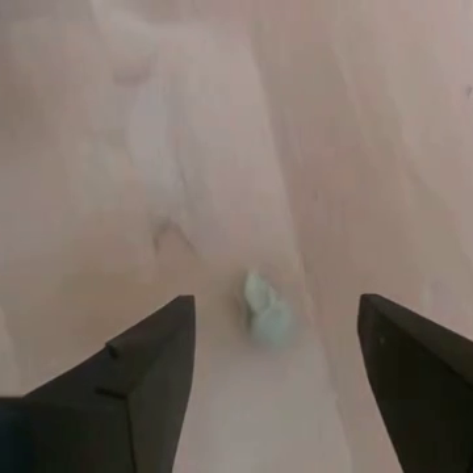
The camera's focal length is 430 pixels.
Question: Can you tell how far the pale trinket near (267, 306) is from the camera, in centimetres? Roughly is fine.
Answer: About 15 centimetres

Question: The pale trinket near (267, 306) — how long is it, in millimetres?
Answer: About 24 millimetres

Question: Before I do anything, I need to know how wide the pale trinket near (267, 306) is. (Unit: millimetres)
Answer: About 14 millimetres

